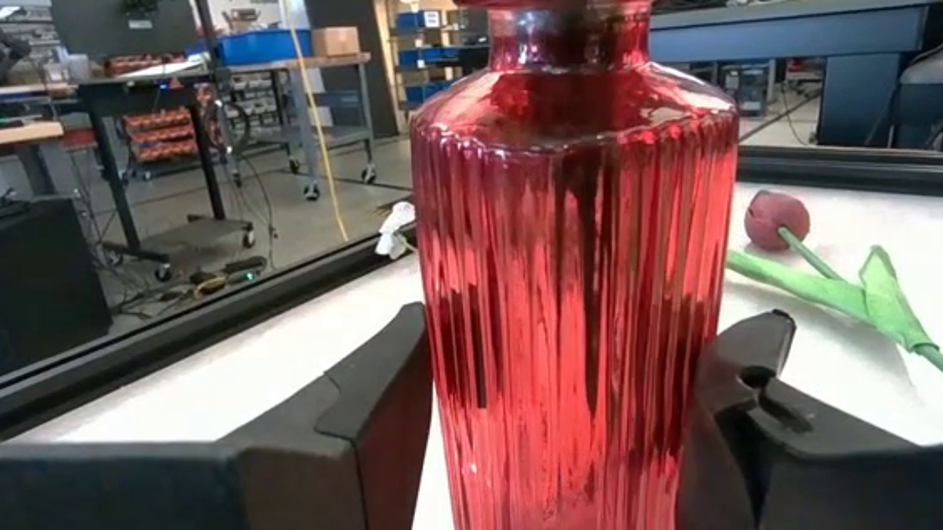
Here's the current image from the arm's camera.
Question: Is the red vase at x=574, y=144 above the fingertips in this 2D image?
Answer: Yes.

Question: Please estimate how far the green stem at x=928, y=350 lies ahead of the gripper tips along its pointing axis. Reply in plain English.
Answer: Around 6 cm forward.

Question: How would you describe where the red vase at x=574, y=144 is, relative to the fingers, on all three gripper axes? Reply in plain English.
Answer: Estimate: 0 cm to the right, 4 cm up and 3 cm back.

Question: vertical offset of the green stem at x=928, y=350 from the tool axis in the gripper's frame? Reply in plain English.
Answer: 4 cm down relative to the gripper axis.

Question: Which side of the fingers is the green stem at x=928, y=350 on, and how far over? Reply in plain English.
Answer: Probably 14 cm to the right.

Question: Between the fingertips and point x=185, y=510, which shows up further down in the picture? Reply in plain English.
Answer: In the picture, point x=185, y=510 appears further down.

